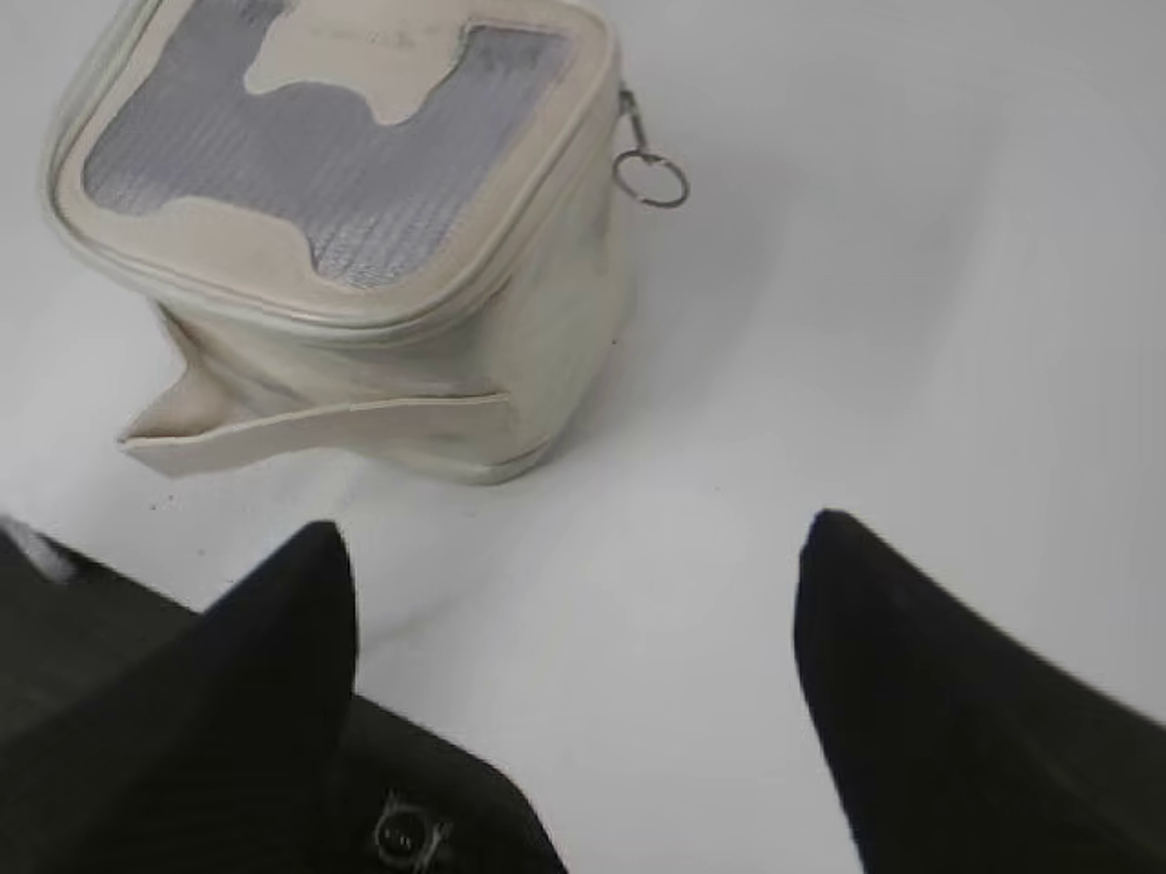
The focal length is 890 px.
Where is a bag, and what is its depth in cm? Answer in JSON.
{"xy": [458, 348], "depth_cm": 26.3}
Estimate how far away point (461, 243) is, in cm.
25.2
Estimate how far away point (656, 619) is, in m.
0.33
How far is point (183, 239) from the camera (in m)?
0.27
